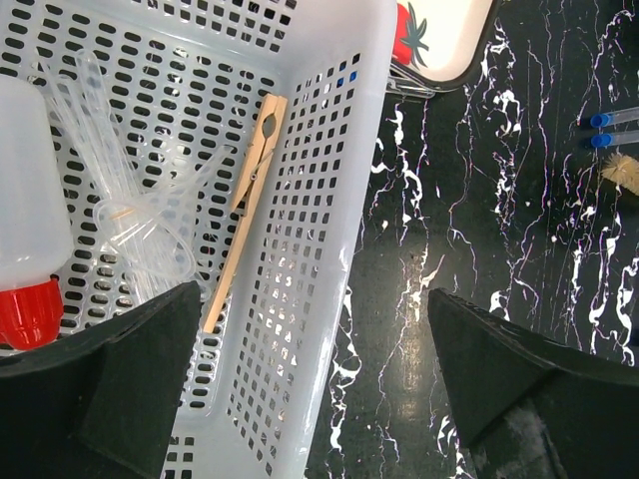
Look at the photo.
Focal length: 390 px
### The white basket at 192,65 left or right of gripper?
left

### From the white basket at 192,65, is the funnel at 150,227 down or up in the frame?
down

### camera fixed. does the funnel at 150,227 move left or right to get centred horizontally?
right

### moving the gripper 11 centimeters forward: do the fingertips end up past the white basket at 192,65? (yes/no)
no

